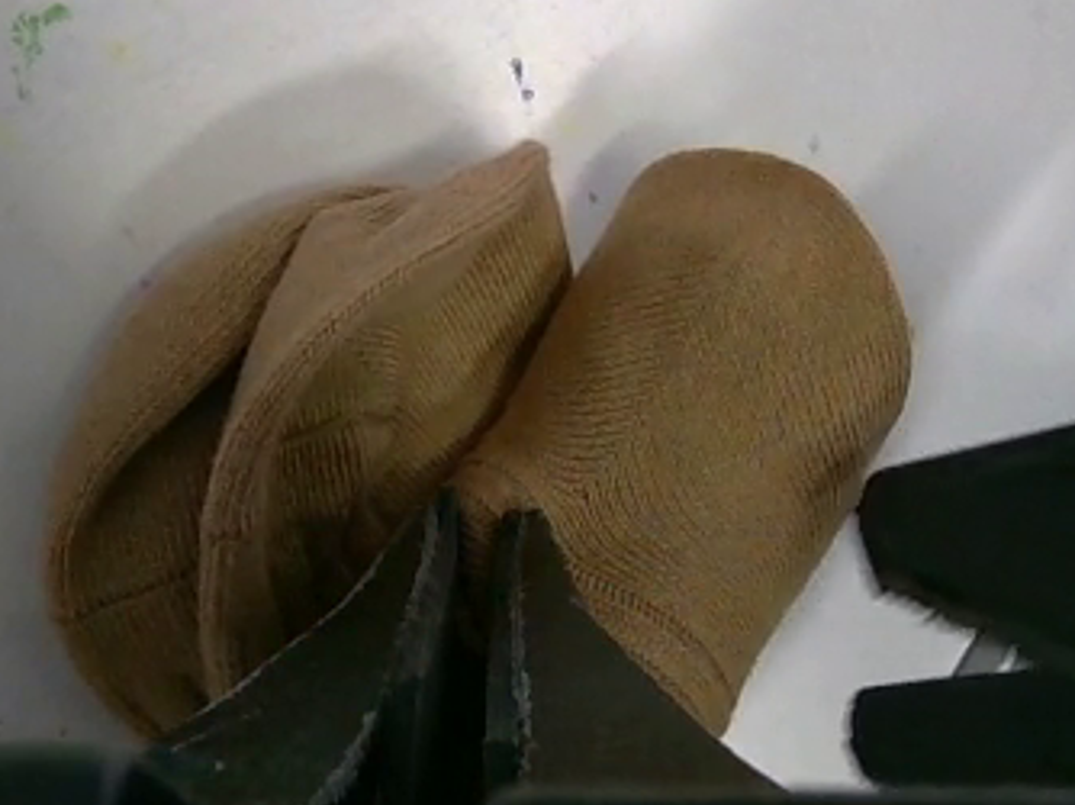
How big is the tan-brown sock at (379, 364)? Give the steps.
Actual size ≈ 6.7 cm
Edges: (211, 691), (483, 164)
Apparent size = √((483 - 211)² + (691 - 164)²) = 593 px
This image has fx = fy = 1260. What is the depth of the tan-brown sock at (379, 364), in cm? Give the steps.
Distance from the camera = focal length × actual size / apparent size = 1260 × 6.7 / 593 = 14.2 cm
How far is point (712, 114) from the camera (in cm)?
20.6
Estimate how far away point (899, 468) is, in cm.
15.1
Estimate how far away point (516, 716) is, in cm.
8.6
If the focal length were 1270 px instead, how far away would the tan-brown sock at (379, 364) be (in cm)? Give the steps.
Distance from the camera = focal length × actual size / apparent size = 1270 × 6.7 / 593 = 14.3 cm
